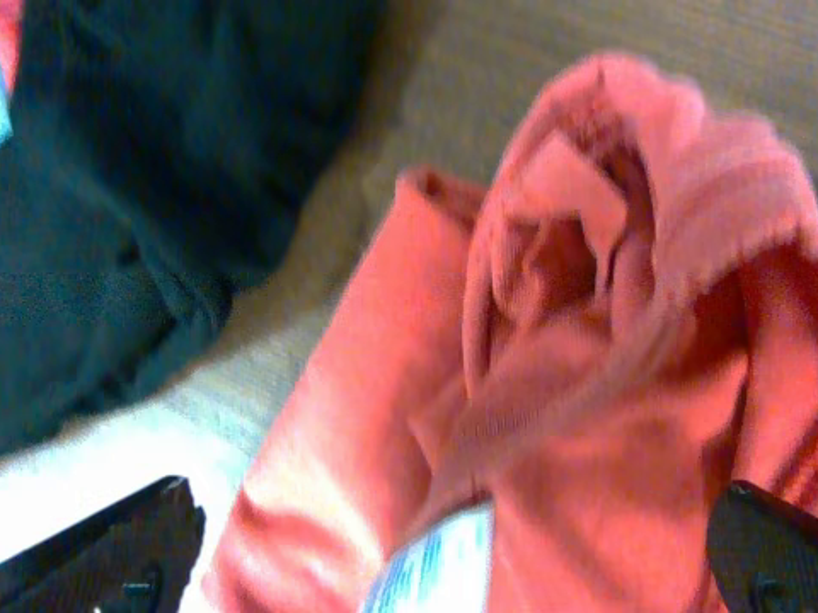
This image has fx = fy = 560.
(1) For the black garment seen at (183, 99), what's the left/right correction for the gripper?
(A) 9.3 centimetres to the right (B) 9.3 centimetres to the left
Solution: B
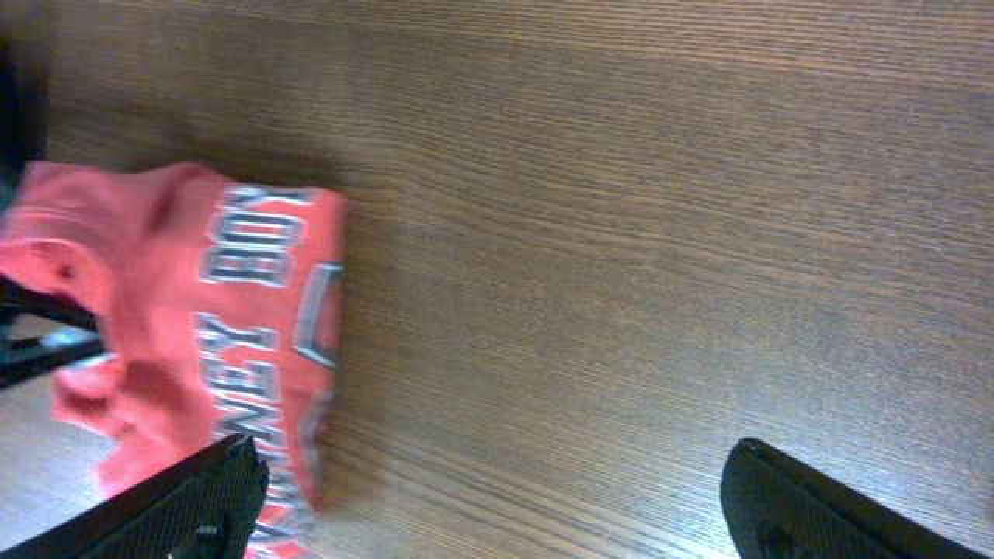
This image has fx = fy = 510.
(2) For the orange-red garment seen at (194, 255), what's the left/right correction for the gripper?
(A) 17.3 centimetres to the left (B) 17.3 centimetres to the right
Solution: A
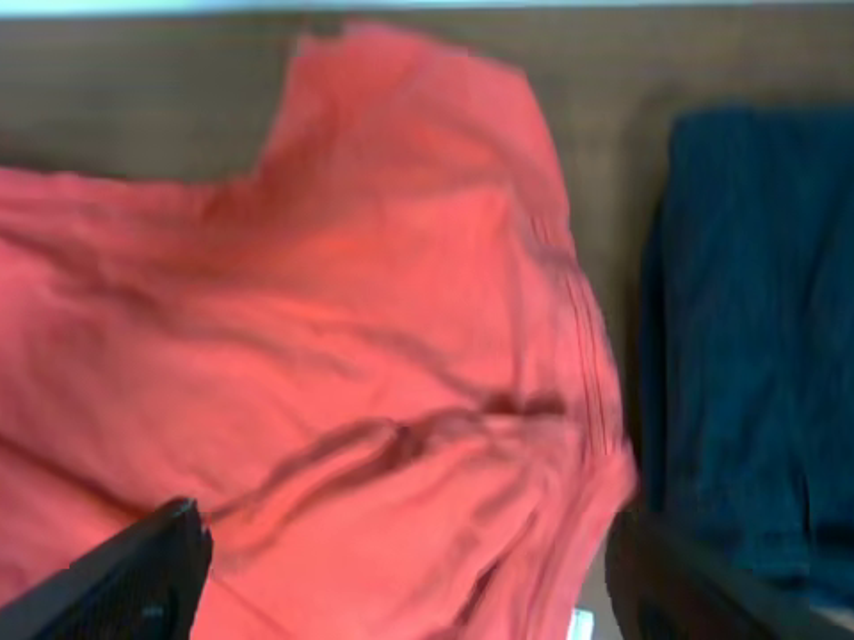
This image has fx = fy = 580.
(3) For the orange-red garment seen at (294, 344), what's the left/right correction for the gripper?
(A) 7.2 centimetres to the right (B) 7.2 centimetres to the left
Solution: B
